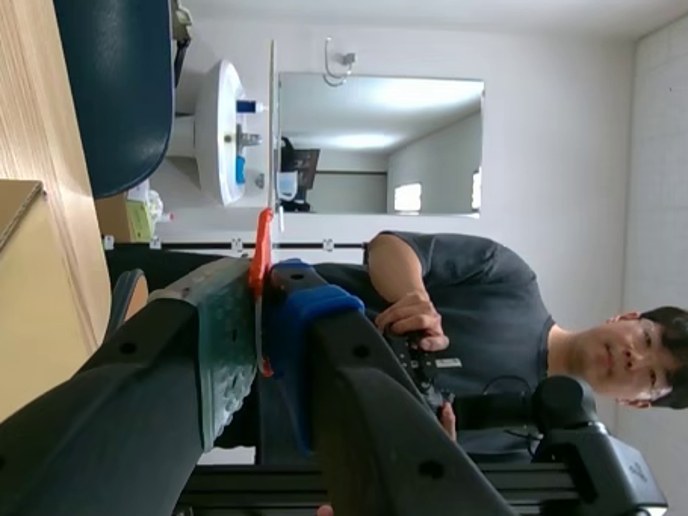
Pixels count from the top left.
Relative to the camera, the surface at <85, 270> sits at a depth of 0.55 meters.
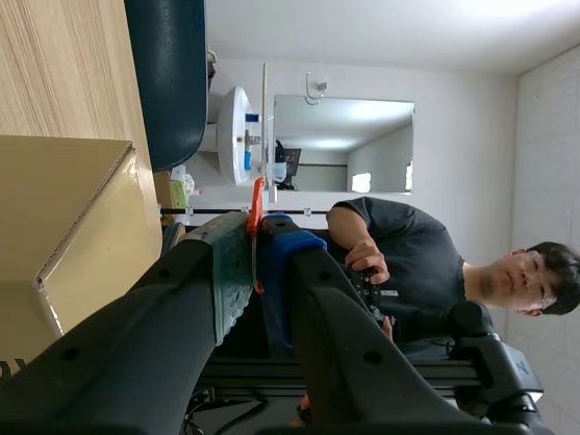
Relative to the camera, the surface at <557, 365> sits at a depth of 2.27 meters.
